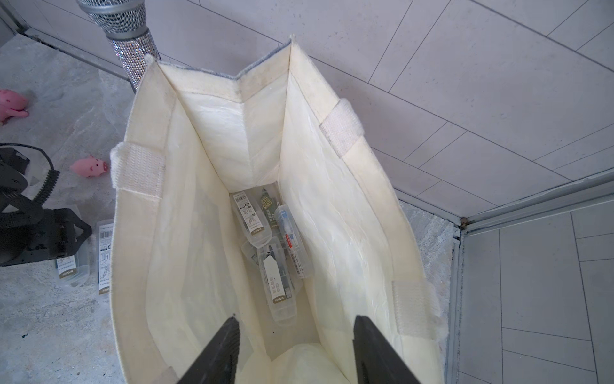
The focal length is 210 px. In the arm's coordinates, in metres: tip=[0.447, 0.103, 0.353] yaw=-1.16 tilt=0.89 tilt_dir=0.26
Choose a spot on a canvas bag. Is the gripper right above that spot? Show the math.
Canvas bag: at (349, 206)
Going straight down, the gripper lands at: (266, 309)
Offset right in the image ≈ 0.071 m
Offset up in the image ≈ 0.099 m
Image right, in the arm's axes = (cos(yaw), sin(yaw)) = (cos(-1.16), sin(-1.16)) = (0.399, -0.917)
Image up, in the arm's axes = (-sin(yaw), cos(yaw)) = (0.917, 0.399)
Move = offset right × image right + offset up × image up = 0.071 × (0.399, -0.917) + 0.099 × (0.917, 0.399) = (0.119, -0.026) m
New position = tip + move = (0.447, 0.103) + (0.119, -0.026) = (0.566, 0.077) m
Distance to move = √(0.119² + (-0.026)²) = 0.122 m
Lined up (within 0.02 m)? 0.122 ≥ 0.02, so no
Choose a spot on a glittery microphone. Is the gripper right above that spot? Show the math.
Glittery microphone: at (133, 43)
Going straight down, the gripper lands at: (266, 309)
Offset right in the image ≈ -0.153 m
Offset up in the image ≈ 0.222 m
Image right, in the arm's axes = (cos(yaw), sin(yaw)) = (cos(-1.16), sin(-1.16)) = (0.399, -0.917)
Image up, in the arm's axes = (-sin(yaw), cos(yaw)) = (0.917, 0.399)
Move = offset right × image right + offset up × image up = -0.153 × (0.399, -0.917) + 0.222 × (0.917, 0.399) = (0.143, 0.229) m
New position = tip + move = (0.447, 0.103) + (0.143, 0.229) = (0.590, 0.332) m
Distance to move = √(0.143² + 0.229²) = 0.270 m
Lined up (within 0.02 m)? 0.270 ≥ 0.02, so no
